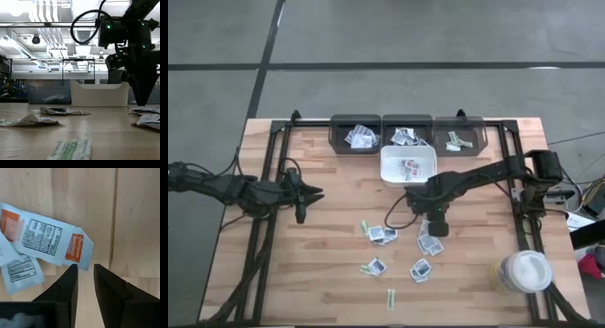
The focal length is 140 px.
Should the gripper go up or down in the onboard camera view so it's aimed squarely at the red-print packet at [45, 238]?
up
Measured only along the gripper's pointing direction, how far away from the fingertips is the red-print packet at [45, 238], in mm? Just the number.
11
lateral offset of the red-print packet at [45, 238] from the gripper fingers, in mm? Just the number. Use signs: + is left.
34
